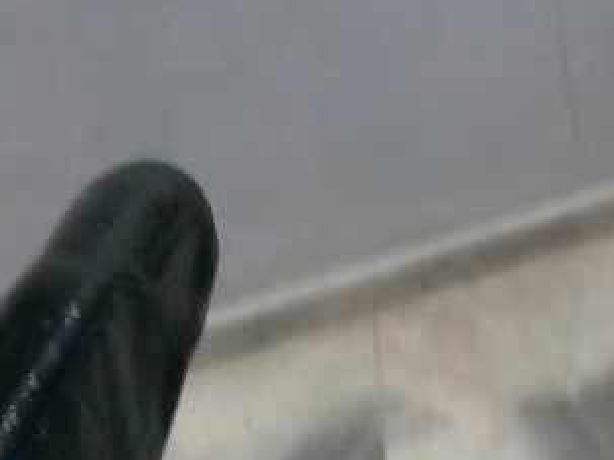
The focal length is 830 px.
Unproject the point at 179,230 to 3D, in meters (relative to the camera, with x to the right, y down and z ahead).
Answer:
(-0.014, 0.000, 0.096)

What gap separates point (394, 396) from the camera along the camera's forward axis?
123.1 centimetres

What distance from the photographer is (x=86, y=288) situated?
76mm

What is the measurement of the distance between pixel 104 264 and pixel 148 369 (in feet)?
0.042

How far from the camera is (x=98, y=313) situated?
2.90 inches

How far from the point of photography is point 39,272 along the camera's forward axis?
8.0 centimetres

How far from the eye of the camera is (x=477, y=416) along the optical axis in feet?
3.791

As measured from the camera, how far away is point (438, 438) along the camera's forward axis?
1.145m

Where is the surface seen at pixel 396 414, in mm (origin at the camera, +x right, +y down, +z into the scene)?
(129, 265, 1201)

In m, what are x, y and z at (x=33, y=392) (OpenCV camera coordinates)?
(-0.020, 0.012, 0.066)

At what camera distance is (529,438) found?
110.2 cm

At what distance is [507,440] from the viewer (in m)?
1.109

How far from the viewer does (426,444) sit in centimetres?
114.2
